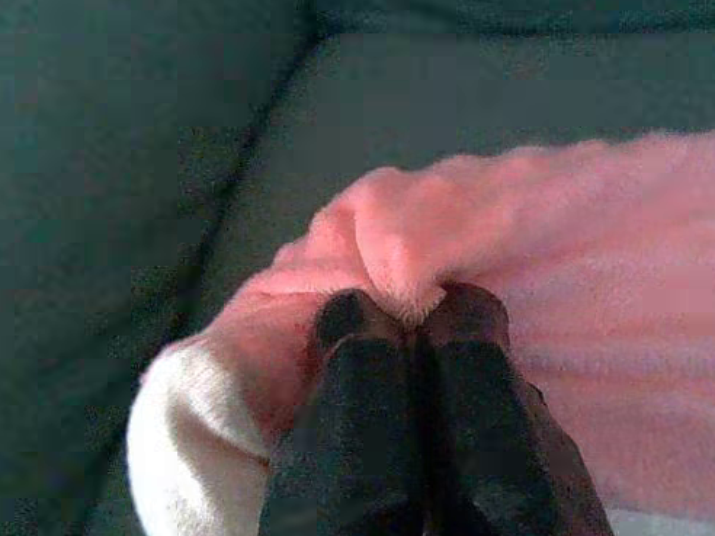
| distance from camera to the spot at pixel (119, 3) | 252 mm |
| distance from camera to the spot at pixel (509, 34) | 365 mm |
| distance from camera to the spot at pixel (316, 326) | 90 mm |
